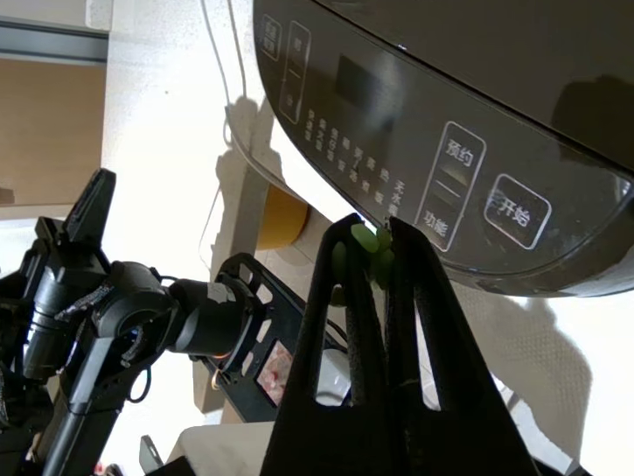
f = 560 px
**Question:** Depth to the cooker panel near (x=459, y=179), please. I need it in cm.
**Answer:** 19 centimetres

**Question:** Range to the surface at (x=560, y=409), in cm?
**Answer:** 38 centimetres

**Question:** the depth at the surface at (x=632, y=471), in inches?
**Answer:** 13 inches

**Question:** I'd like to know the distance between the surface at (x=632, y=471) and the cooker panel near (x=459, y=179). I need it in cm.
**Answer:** 26 centimetres

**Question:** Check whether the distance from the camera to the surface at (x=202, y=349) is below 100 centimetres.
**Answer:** Yep

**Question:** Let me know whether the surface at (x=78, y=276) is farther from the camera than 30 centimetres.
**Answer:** Yep

